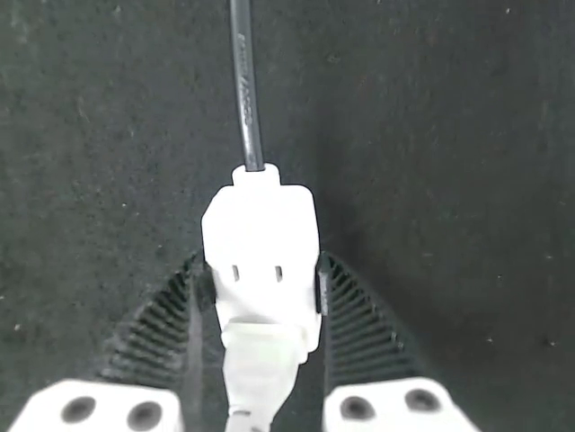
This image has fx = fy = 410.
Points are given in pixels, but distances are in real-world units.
Between the point at <560, 175> and the point at <229, 259>, what's the distance? A rough figure will do.
~5 inches.

dist the point at <426, 127> to the white corded socket near <261, 226>? A rough figure will do.
~3 inches.

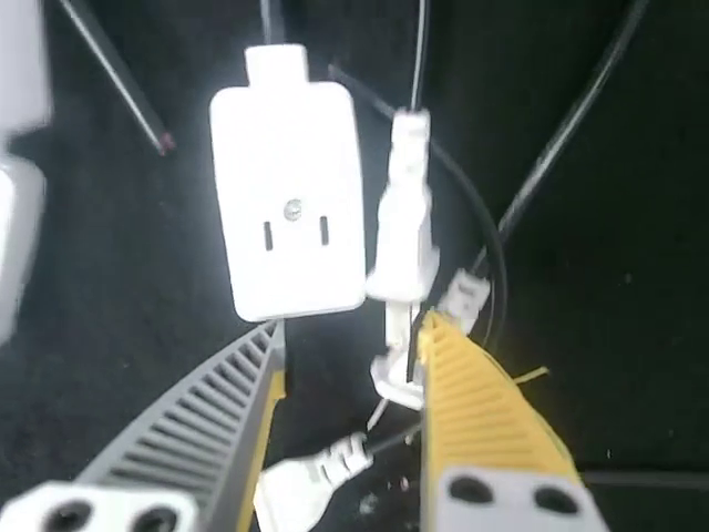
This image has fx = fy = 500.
Between the point at <520, 355> and the white outlet block near <290, 200>, what's the distance? A rough figure will do.
~3 inches.

dist the point at <208, 40> to the black bench near <620, 366>? A rough figure will do.
~5 inches.

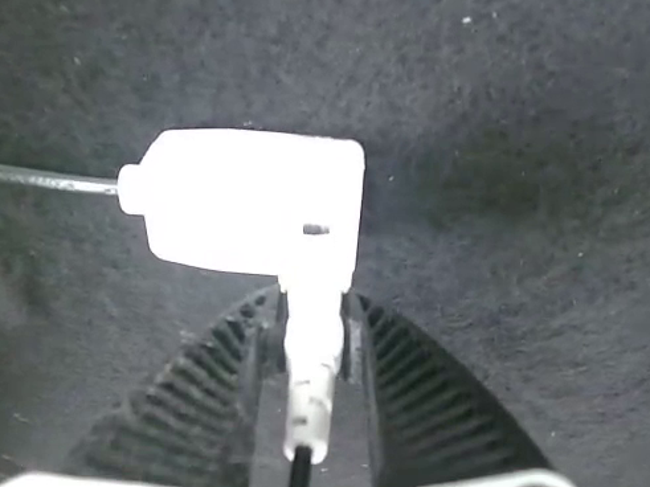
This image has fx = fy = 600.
Between the black table near <567, 74> and the point at <122, 461>, what's the distance? A rough figure will do.
~4 inches.

dist the white plug near <315, 359> to the point at <189, 167>? A rough figure will do.
~2 inches.

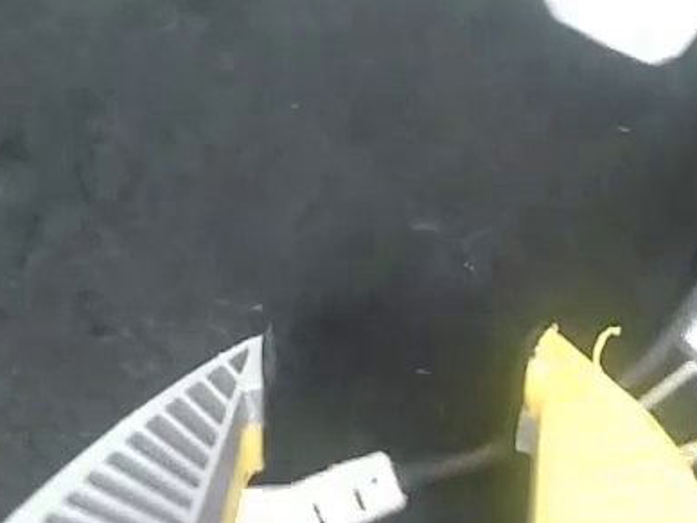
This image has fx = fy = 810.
Between the small white connector near <326, 502> and the point at <78, 265>, what's the distance? A rough figure will do.
~2 inches.

dist the point at <672, 518> to the point at <218, 274>? A rough figure will do.
~3 inches.

